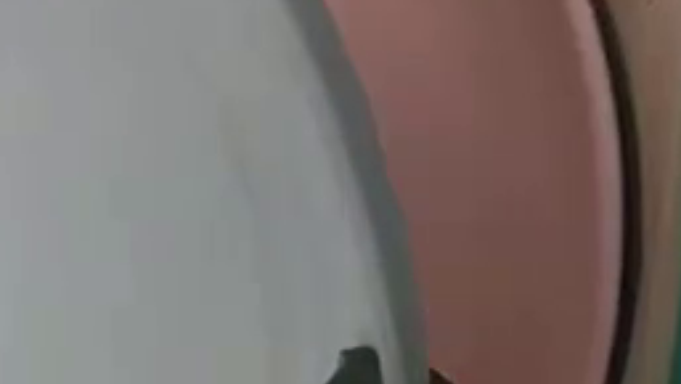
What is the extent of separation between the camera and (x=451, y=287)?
16.4 cm

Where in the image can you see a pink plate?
(494, 154)

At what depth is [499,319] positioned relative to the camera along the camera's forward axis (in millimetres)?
156

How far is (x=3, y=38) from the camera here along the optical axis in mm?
131

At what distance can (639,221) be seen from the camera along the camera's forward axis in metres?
0.149

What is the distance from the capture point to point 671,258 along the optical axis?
150 millimetres
